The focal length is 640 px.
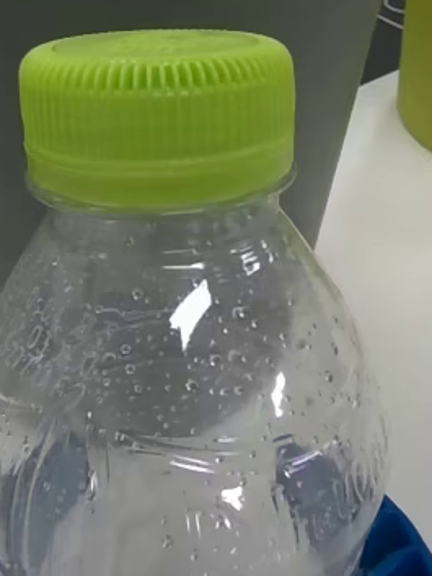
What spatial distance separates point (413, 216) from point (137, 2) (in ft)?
0.933

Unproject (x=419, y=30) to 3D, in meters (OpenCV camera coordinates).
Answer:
(0.119, -0.151, 0.376)

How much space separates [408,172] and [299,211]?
8.46 inches

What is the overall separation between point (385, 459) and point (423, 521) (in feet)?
0.085

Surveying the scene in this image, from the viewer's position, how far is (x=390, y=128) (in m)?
0.430

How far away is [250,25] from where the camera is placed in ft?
0.431

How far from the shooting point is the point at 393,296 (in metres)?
0.328

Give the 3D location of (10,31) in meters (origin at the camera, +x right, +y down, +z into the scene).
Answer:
(-0.038, -0.047, 0.114)

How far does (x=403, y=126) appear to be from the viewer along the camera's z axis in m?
0.431

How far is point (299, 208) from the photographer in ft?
0.678

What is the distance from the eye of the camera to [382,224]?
14.37 inches

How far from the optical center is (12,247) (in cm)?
16.9

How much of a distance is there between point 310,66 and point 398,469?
0.576 feet

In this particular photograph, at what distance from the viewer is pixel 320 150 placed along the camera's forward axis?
0.629 ft

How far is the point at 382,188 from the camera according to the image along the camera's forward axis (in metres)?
0.387

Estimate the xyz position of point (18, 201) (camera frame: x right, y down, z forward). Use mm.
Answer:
(-48, -21, 153)

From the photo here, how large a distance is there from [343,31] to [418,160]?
26.6cm

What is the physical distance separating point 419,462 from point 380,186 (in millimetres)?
180
